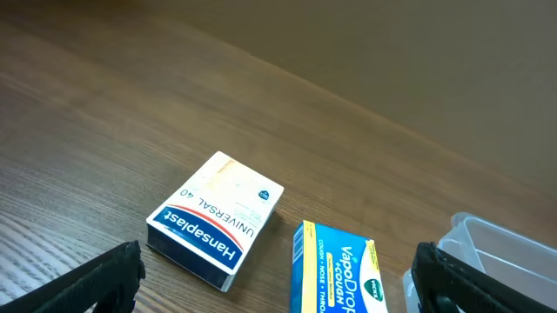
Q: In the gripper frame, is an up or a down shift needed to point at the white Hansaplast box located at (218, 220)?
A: down
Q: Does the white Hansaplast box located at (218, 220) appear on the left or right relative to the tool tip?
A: left
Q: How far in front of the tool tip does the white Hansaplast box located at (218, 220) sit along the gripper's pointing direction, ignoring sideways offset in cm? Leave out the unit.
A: 11.5
